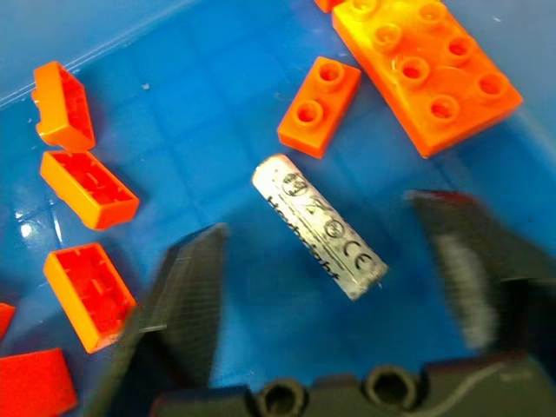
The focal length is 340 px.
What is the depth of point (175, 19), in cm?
14.1
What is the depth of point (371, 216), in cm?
10.8
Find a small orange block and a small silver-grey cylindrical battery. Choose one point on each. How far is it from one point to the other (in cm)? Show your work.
Small orange block: at (309, 123), depth ≈ 10.4 cm
Small silver-grey cylindrical battery: at (331, 239), depth ≈ 9.5 cm
Gap in the image plane ≈ 3.5 cm
Depth gap = 10.4 - 9.5 = 0.9 cm
Distance = √(gap in the image plane² + depth gap²) = √(3.5² + 0.9²) = 3.6 cm
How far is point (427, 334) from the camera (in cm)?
9.6
